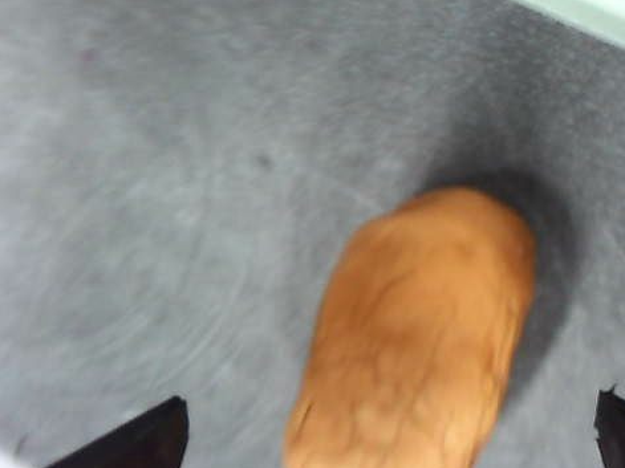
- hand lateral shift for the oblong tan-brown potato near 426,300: 0.007m right.
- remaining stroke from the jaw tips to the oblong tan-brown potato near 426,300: 0.014m.
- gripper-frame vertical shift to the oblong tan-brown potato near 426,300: 0.020m up.
